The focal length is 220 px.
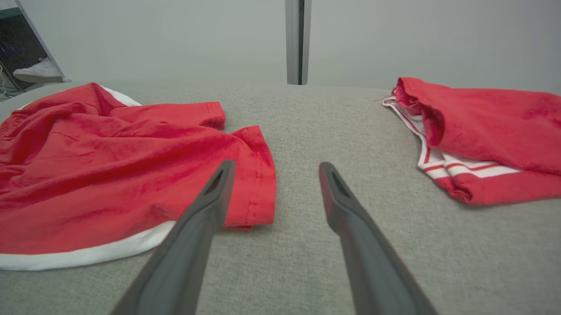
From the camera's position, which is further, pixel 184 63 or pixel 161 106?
pixel 184 63

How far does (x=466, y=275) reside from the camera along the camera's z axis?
0.426 ft

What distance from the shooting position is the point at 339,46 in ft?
1.93

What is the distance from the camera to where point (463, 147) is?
18.7cm

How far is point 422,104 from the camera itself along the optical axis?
233 mm

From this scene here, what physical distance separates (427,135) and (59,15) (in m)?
1.15

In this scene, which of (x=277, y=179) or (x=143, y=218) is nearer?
(x=143, y=218)

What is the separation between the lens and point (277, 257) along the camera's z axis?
143mm

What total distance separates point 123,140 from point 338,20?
566 millimetres

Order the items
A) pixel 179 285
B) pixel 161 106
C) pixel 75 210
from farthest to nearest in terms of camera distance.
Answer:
pixel 161 106, pixel 75 210, pixel 179 285

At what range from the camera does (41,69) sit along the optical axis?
1454mm

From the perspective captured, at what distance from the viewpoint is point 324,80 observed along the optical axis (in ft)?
2.16

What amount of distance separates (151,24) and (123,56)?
0.20 m

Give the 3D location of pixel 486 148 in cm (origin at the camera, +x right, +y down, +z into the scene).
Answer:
(18.6, -0.3, 18.6)

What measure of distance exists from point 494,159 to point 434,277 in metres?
0.13

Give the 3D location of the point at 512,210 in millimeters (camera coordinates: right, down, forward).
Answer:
(187, 47, 163)

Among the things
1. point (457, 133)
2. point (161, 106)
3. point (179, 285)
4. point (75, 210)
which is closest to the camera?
point (179, 285)

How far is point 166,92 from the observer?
0.37 m

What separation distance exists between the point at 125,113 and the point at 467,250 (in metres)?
0.35

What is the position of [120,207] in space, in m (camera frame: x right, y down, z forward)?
(-0.124, 0.043, 0.166)

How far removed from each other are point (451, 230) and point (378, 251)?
13.3 cm

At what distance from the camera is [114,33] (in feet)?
2.36

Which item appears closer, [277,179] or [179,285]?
[179,285]
